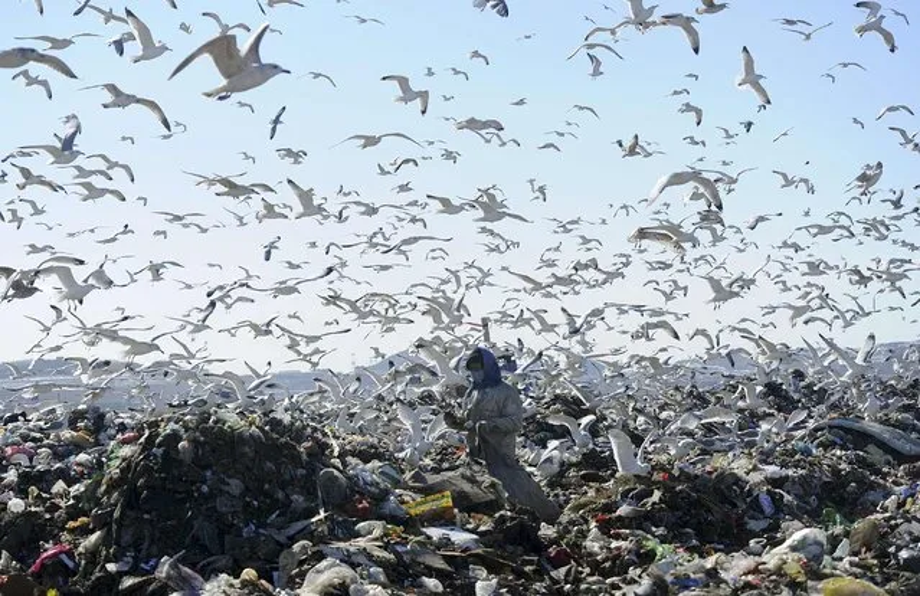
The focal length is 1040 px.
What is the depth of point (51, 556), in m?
6.289
